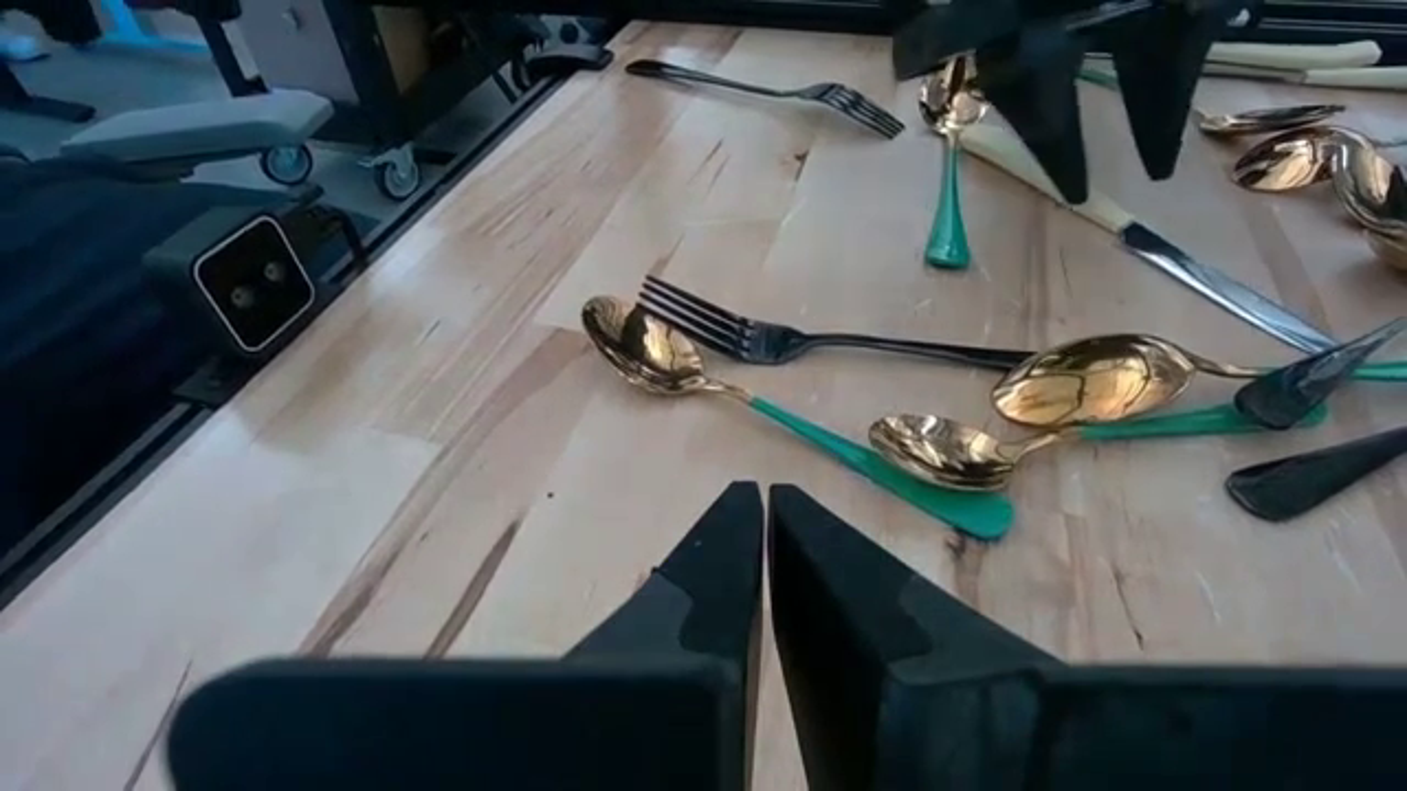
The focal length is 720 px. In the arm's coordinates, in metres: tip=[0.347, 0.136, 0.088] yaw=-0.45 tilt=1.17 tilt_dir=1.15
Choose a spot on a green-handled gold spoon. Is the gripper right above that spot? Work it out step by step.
Green-handled gold spoon: pixel (647, 350)
Where the gripper would land: (773, 762)
Offset right in the picture ≈ -0.037 m
Offset up in the picture ≈ 0.144 m
Picture right, in the arm's axes = (cos(yaw), sin(yaw)) = (cos(-0.45), sin(-0.45)) = (0.900, -0.435)
Picture up, in the arm's axes = (-sin(yaw), cos(yaw)) = (0.435, 0.900)
Move = offset right · picture right + offset up · picture up = -0.037 · (0.900, -0.435) + 0.144 · (0.435, 0.900) = (0.029, 0.146) m
Target = tip + move = (0.347, 0.136) + (0.029, 0.146) = (0.376, 0.282) m
Distance to move = √(0.029² + 0.146²) = 0.149 m
Lined up (within 0.02 m)? 0.149 ≥ 0.02, so no
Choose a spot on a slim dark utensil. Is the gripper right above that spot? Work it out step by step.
Slim dark utensil: pixel (832, 95)
Where the gripper would land: (773, 762)
Offset right in the picture ≈ 0.064 m
Offset up in the picture ≈ 0.384 m
Picture right, in the arm's axes = (cos(yaw), sin(yaw)) = (cos(-0.45), sin(-0.45)) = (0.900, -0.435)
Picture up, in the arm's axes = (-sin(yaw), cos(yaw)) = (0.435, 0.900)
Move = offset right · picture right + offset up · picture up = 0.064 · (0.900, -0.435) + 0.384 · (0.435, 0.900) = (0.225, 0.318) m
Target = tip + move = (0.347, 0.136) + (0.225, 0.318) = (0.572, 0.454) m
Distance to move = √(0.225² + 0.318²) = 0.390 m
Lined up (within 0.02 m)? 0.390 ≥ 0.02, so no
